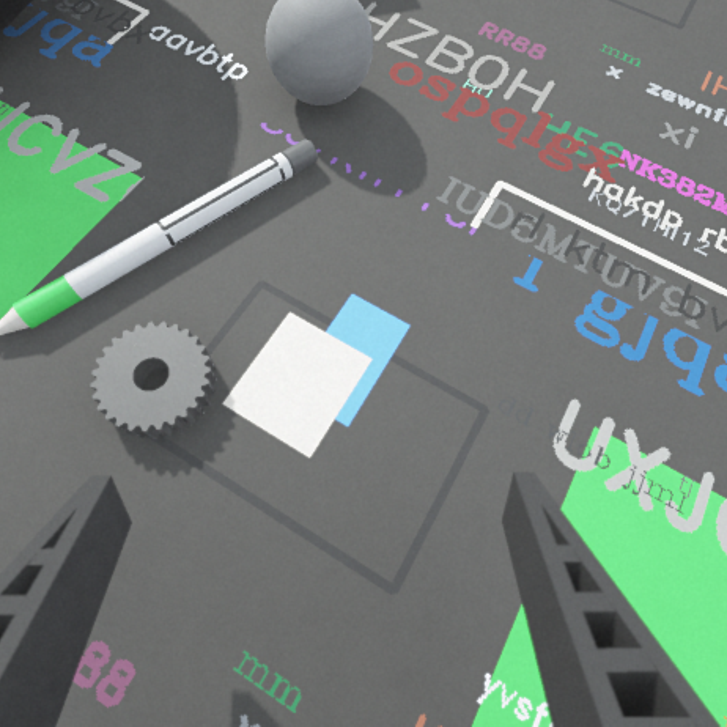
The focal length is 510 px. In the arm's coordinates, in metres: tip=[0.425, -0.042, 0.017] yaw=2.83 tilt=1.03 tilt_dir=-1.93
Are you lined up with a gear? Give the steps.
Gear: pixel (134, 370)
Where the gripper would land if lowered vertically: (317, 515)
Offset right in the picture ≈ -0.054 m
Offset up in the picture ≈ 0.040 m
Picture right, in the arm's axes = (cos(yaw), sin(yaw)) = (cos(2.83), sin(2.83)) = (-0.952, 0.307)
Picture up, in the arm's axes = (-sin(yaw), cos(yaw)) = (-0.307, -0.952)
Move = offset right · picture right + offset up · picture up = -0.054 · (-0.952, 0.307) + 0.040 · (-0.307, -0.952) = (0.039, -0.055) m
Target = tip + move = (0.425, -0.042) + (0.039, -0.055) = (0.464, -0.097) m
Length of the move = √(0.039² + (-0.055)²) = 0.067 m
Lined up (within 0.02 m)? 0.067 ≥ 0.02, so no
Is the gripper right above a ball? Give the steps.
Ball: pixel (318, 43)
Where the gripper would land if lowered vertically: (317, 515)
Offset right in the picture ≈ -0.002 m
Offset up in the picture ≈ 0.150 m
Picture right, in the arm's axes = (cos(yaw), sin(yaw)) = (cos(2.83), sin(2.83)) = (-0.952, 0.307)
Picture up, in the arm's axes = (-sin(yaw), cos(yaw)) = (-0.307, -0.952)
Move = offset right · picture right + offset up · picture up = -0.002 · (-0.952, 0.307) + 0.150 · (-0.307, -0.952) = (-0.044, -0.143) m
Target = tip + move = (0.425, -0.042) + (-0.044, -0.143) = (0.381, -0.185) m
Length of the move = √((-0.044)² + (-0.143)²) = 0.150 m
Lined up (within 0.02 m)? 0.150 ≥ 0.02, so no
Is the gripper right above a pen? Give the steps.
Pen: pixel (154, 239)
Where the gripper would land if lowered vertically: (317, 515)
Offset right in the picture ≈ -0.055 m
Offset up in the picture ≈ 0.086 m
Picture right, in the arm's axes = (cos(yaw), sin(yaw)) = (cos(2.83), sin(2.83)) = (-0.952, 0.307)
Picture up, in the arm's axes = (-sin(yaw), cos(yaw)) = (-0.307, -0.952)
Move = offset right · picture right + offset up · picture up = -0.055 · (-0.952, 0.307) + 0.086 · (-0.307, -0.952) = (0.026, -0.099) m
Target = tip + move = (0.425, -0.042) + (0.026, -0.099) = (0.451, -0.141) m
Length of the move = √(0.026² + (-0.099)²) = 0.102 m
Lined up (within 0.02 m)? 0.102 ≥ 0.02, so no
